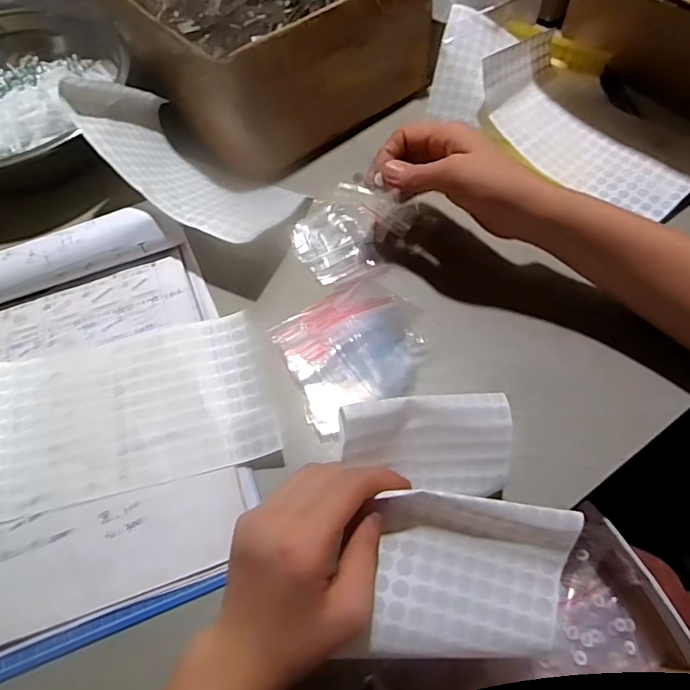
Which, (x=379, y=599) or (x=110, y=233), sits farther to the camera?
(x=110, y=233)

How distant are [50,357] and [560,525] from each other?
39.0cm

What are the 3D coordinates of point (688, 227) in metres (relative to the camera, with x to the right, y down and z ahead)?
(0.331, -0.114, 0.488)

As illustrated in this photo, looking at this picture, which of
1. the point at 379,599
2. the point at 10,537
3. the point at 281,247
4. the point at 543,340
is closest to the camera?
the point at 379,599

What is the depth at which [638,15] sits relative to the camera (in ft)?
1.757

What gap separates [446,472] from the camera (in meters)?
0.327

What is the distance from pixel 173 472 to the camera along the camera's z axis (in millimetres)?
364

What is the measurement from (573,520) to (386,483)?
11.2 cm

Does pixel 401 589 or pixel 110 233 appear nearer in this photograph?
pixel 401 589

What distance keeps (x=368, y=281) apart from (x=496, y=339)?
0.118 meters

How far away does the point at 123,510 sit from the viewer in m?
0.350

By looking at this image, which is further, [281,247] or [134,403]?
[281,247]

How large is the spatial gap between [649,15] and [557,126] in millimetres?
147

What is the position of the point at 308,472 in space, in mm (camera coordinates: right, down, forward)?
(-22, 75, 299)

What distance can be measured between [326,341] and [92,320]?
19.7cm

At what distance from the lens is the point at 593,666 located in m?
0.400

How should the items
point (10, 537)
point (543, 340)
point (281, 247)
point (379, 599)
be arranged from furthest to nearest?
1. point (281, 247)
2. point (543, 340)
3. point (10, 537)
4. point (379, 599)

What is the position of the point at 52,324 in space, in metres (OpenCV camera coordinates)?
(-0.241, -0.017, 0.416)

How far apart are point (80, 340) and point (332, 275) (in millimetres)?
215

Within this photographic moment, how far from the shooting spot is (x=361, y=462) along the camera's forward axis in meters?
0.295

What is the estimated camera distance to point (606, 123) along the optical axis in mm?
525

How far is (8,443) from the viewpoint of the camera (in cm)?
37.1

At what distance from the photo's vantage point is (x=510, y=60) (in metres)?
0.514
